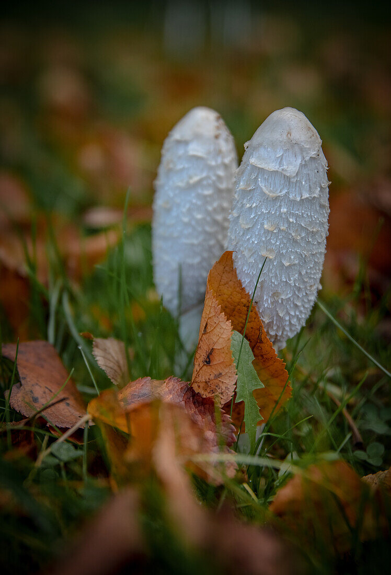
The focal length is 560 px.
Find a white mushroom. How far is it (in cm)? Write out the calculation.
Location: (281, 221)
Edge pixels: (279, 347), (283, 109)
Span in the image = sqrt((283 - 279)^2 + (347 - 109)^2) = 238 px
Physical span ≈ 10.0 cm
Depth = focal length * physical span / span in the image = 560 * 10.0 / 238 = 23.5 cm
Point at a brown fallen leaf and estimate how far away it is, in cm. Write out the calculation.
Location: (254, 335)
Edge pixels: (221, 256), (275, 410)
Span in the image = sqrt((275 - 221)^2 + (410 - 256)^2) = 163 px
Physical span ≈ 7.1 cm
Depth = focal length * physical span / span in the image = 560 * 7.1 / 163 = 24.4 cm
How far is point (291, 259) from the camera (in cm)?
23.9
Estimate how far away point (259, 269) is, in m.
0.245
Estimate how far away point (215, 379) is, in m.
0.234
